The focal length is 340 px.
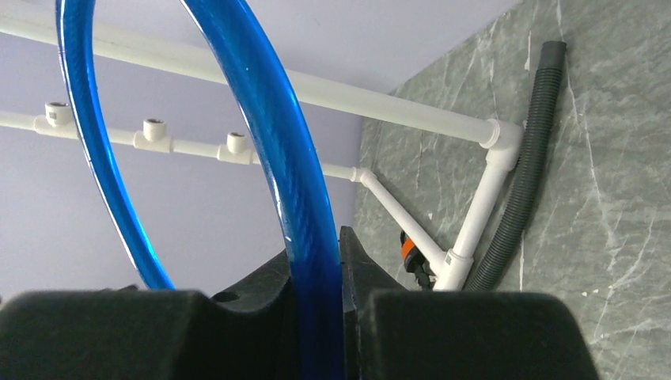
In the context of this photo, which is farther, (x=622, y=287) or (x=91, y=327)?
(x=622, y=287)

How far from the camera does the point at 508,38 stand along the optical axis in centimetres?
44.1

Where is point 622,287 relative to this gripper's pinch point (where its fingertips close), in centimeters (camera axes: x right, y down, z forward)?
(23.9, 6.4, 13.3)

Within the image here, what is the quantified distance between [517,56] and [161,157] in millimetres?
701

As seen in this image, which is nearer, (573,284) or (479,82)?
(573,284)

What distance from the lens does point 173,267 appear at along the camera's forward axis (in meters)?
0.741

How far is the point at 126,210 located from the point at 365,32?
1.680 ft

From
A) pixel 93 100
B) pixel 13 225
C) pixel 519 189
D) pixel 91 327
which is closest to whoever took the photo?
pixel 91 327

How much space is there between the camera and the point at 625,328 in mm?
277

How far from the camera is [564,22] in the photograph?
0.367 m

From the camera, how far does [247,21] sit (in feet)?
0.250

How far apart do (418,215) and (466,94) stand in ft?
0.681

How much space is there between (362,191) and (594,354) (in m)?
0.577

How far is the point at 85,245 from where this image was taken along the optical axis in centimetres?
69.3

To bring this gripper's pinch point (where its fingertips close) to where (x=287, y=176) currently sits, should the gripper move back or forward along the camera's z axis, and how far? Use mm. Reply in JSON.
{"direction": "back", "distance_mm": 71}

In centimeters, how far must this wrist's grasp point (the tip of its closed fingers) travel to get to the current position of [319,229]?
6.9

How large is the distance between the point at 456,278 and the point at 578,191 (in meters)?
0.176

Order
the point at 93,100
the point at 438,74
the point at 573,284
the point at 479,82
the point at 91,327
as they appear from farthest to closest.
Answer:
the point at 438,74, the point at 479,82, the point at 573,284, the point at 93,100, the point at 91,327

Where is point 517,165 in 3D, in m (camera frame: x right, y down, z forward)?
(0.201, -0.027, 0.392)

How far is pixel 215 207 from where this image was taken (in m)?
0.778

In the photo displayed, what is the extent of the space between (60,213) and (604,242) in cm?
88.4

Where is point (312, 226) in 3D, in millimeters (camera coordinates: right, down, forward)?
(-7, 9, 81)

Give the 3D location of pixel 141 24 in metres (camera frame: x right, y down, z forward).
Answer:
(-0.354, -0.288, 0.600)

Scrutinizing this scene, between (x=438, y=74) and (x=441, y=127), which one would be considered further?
(x=438, y=74)

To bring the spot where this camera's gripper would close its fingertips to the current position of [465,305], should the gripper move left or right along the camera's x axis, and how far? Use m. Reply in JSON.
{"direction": "right", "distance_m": 0.018}

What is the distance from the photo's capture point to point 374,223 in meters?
0.742

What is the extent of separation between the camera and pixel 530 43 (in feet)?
1.334
